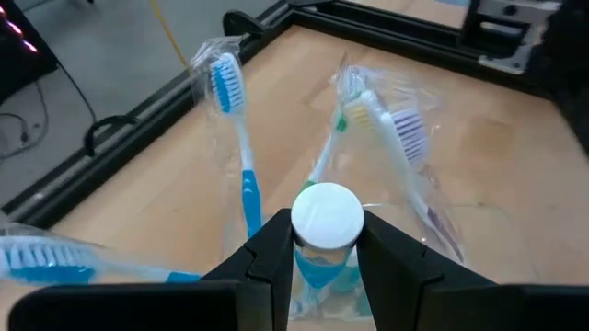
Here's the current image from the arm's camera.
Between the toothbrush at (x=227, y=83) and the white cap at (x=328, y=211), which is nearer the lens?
The white cap.
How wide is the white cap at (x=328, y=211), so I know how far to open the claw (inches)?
0.9 inches.
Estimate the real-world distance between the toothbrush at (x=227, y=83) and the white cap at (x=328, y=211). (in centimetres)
7.5 centimetres.
